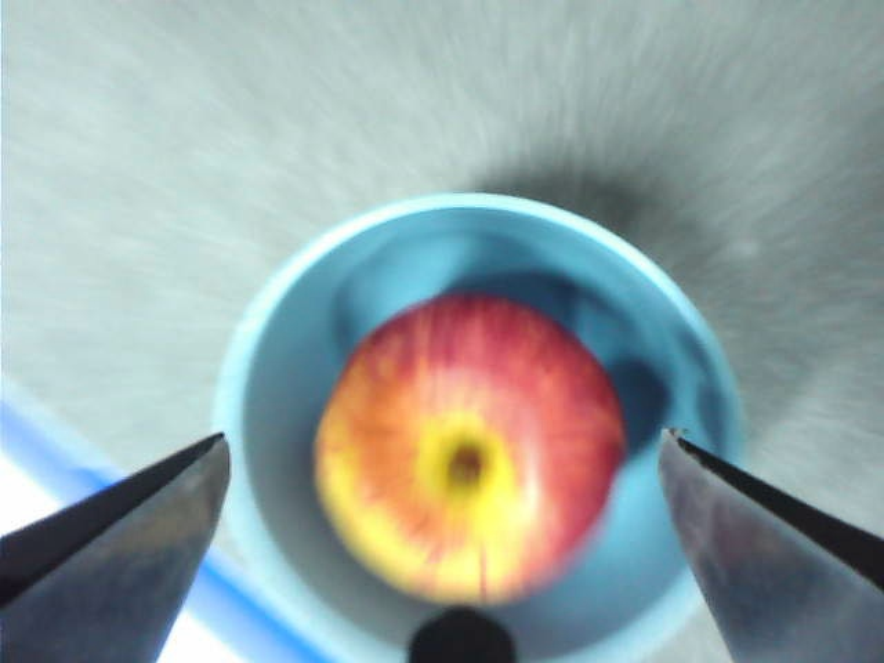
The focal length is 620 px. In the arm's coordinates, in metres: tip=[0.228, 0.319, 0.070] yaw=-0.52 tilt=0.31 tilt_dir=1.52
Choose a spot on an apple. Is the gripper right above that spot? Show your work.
Apple: pixel (471, 445)
Where the gripper would land: (457, 439)
Offset right in the picture ≈ 0.003 m
Offset up in the picture ≈ -0.002 m
Picture right, in the arm's axes = (cos(yaw), sin(yaw)) = (cos(-0.52), sin(-0.52)) = (0.868, -0.497)
Picture up, in the arm's axes = (-sin(yaw), cos(yaw)) = (0.497, 0.868)
Move = offset right * picture right + offset up * picture up = 0.003 * (0.868, -0.497) + (-0.002) * (0.497, 0.868) = (0.002, -0.003) m
Goal = tip + move = (0.228, 0.319) + (0.002, -0.003) = (0.230, 0.316) m
Distance to move = sqrt(0.002^2 + (-0.003)^2) = 0.004 m
Lined up (within 0.02 m)? 0.004 < 0.02, so yes
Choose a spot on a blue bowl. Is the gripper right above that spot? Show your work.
Blue bowl: pixel (401, 254)
Where the gripper would land: (457, 439)
Offset right in the picture ≈ -0.020 m
Offset up in the picture ≈ 0.043 m
Picture right, in the arm's axes = (cos(yaw), sin(yaw)) = (cos(-0.52), sin(-0.52)) = (0.868, -0.497)
Picture up, in the arm's axes = (-sin(yaw), cos(yaw)) = (0.497, 0.868)
Move = offset right * picture right + offset up * picture up = -0.020 * (0.868, -0.497) + 0.043 * (0.497, 0.868) = (0.004, 0.047) m
Goal = tip + move = (0.228, 0.319) + (0.004, 0.047) = (0.232, 0.366) m
Distance to move = sqrt(0.004^2 + 0.047^2) = 0.047 m
Lined up (within 0.02 m)? 0.047 >= 0.02, so no
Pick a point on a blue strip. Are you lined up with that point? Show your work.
Blue strip: pixel (218, 600)
Where the gripper would land: (457, 439)
Offset right in the picture ≈ -0.099 m
Offset up in the picture ≈ -0.085 m
Picture right, in the arm's axes = (cos(yaw), sin(yaw)) = (cos(-0.52), sin(-0.52)) = (0.868, -0.497)
Picture up, in the arm's axes = (-sin(yaw), cos(yaw)) = (0.497, 0.868)
Move = offset right * picture right + offset up * picture up = -0.099 * (0.868, -0.497) + (-0.085) * (0.497, 0.868) = (-0.128, -0.025) m
Goal = tip + move = (0.228, 0.319) + (-0.128, -0.025) = (0.100, 0.294) m
Distance to move = sqrt((-0.128)^2 + (-0.025)^2) = 0.130 m
Lined up (within 0.02 m)? 0.130 >= 0.02, so no
